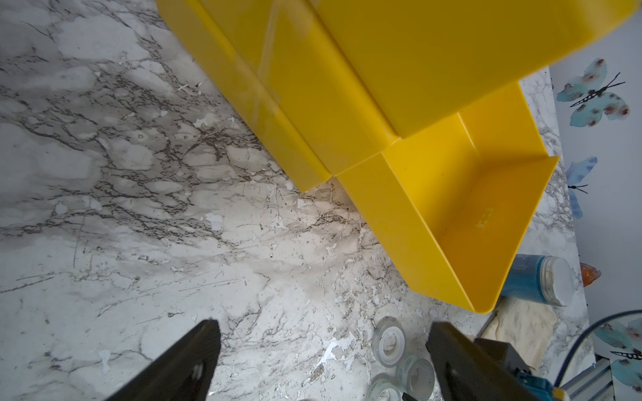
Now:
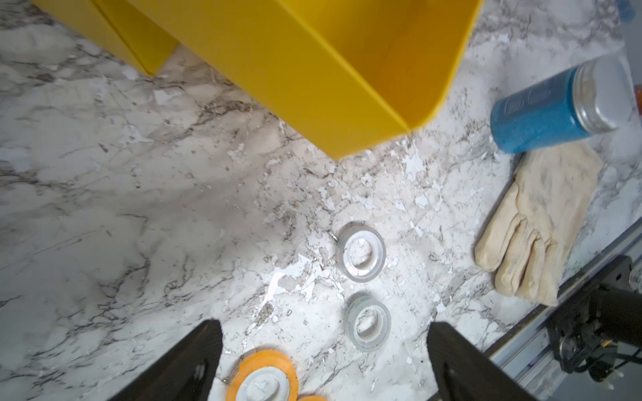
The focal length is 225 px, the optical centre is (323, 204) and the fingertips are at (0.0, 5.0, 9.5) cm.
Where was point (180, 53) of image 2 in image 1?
[321, 183]
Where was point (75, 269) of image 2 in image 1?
[219, 303]
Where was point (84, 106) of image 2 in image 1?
[260, 199]
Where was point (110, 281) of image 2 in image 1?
[235, 317]
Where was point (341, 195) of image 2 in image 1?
[384, 295]
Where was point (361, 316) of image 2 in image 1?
[380, 395]
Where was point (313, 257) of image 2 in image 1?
[358, 336]
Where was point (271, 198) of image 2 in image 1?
[343, 285]
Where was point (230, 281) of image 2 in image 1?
[303, 339]
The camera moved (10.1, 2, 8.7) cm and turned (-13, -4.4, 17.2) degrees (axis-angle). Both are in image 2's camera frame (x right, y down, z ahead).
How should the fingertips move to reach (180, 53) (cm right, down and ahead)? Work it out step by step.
Same point in image 1: (321, 183)
Lens distortion: small
With the camera's turn undone = (321, 183) rotated by (13, 4.4, -17.2) degrees = (324, 129)
Shift in x = 324 - 180 = 144 px
Pixels from centre = 324 - 323 = 1 px
Depth = (focal length × move right - pixels from centre × move ahead) / shift = (225 × 10.1 - 1 × 8.7) / 144 = (2272.5 - 8.7) / 144 = 2263.8 / 144 = 15.7 cm
Right of the camera ≈ -10.1 cm
Down from the camera ≈ -9.9 cm
Offset = (right, down, depth) - fingertips = (-10.1, -9.9, 15.7) - (0.0, 5.0, 9.5) = (-10.1, -14.9, 6.2) cm
Between the fingers? no
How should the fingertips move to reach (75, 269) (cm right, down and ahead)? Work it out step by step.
Same point in image 1: (219, 303)
Lens distortion: small
With the camera's turn undone = (219, 303) rotated by (13, 4.4, -17.2) degrees = (269, 266)
Shift in x = 269 - 75 = 194 px
Pixels from centre = 269 - 323 = -54 px
Depth = (focal length × move right - pixels from centre × move ahead) / shift = (225 × 10.1 - (-54) × 8.7) / 194 = (2272.5 - (-469.8)) / 194 = 2742.3 / 194 = 14.1 cm
Right of the camera ≈ -15.6 cm
Down from the camera ≈ 3.8 cm
Offset = (right, down, depth) - fingertips = (-15.6, 3.8, 14.1) - (0.0, 5.0, 9.5) = (-15.6, -1.2, 4.6) cm
Between the fingers? no
